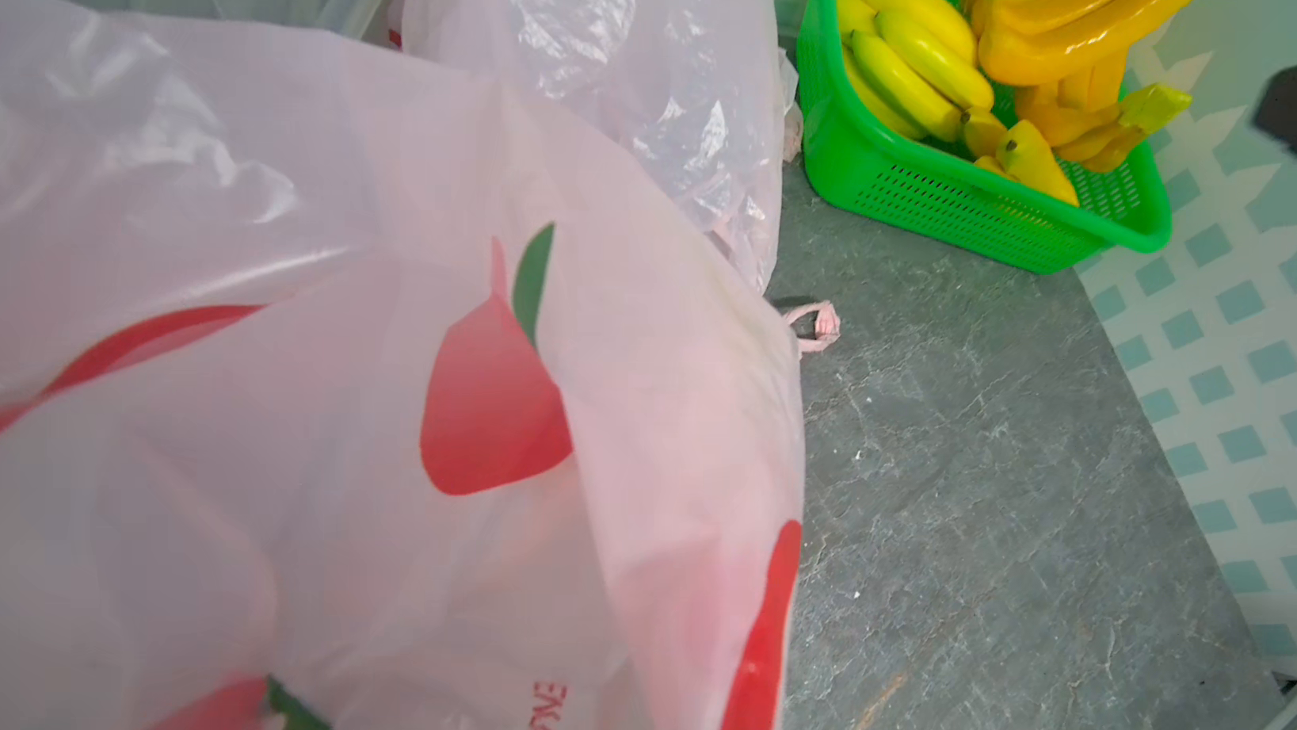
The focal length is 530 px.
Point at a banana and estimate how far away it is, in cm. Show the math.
Pixel: (891, 75)
Edges: (852, 40), (957, 137)
Size in pixels = √((957 - 852)² + (137 - 40)²) = 143 px
Physical size ≈ 12.3 cm
Depth = focal length · physical size / size in pixels = 530 · 12.3 / 143 = 45.6 cm
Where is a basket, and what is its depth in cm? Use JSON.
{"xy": [875, 174], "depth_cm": 41.9}
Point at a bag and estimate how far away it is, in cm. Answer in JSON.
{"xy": [659, 55], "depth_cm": 19.4}
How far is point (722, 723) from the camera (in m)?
0.074
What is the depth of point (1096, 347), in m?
0.563
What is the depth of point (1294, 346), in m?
0.491
